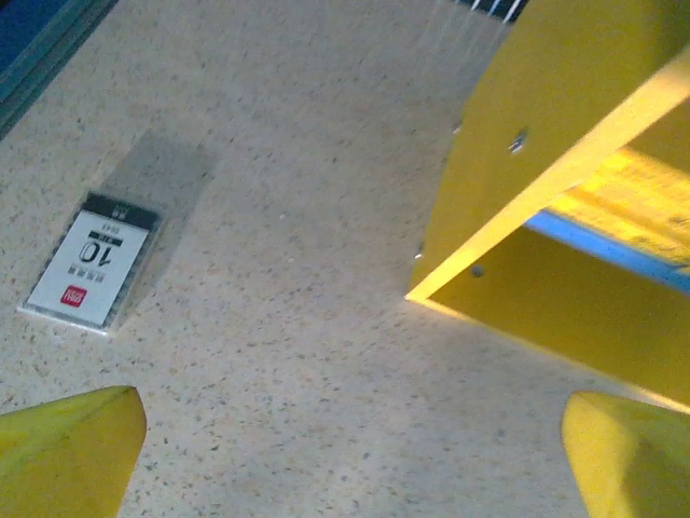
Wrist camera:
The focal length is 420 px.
In terms of distance from the camera, does the small white-and-black card at pixel (92, 270) exceed pixel (405, 301)? True or false?
Answer: False.
Pixel (624, 479) or pixel (459, 337): which one is farther away from the camera? Tell me briefly.
Answer: I think pixel (459, 337).
How much distance separates the camera from pixel (202, 127)? Tell me briefly.
Answer: Roughly 325 millimeters.
